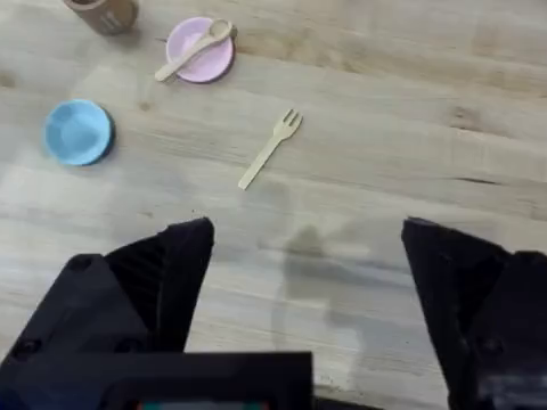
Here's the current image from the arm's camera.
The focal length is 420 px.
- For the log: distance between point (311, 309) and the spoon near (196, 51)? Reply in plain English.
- Somewhere around 33.3 cm.
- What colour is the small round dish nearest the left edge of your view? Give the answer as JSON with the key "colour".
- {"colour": "blue"}
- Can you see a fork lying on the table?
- Yes, there is a small fork lying on the table.
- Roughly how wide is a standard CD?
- About 12 centimetres
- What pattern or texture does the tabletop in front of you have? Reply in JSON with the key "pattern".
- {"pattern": "wood grain"}
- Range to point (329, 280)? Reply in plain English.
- The depth is 47.8 cm.
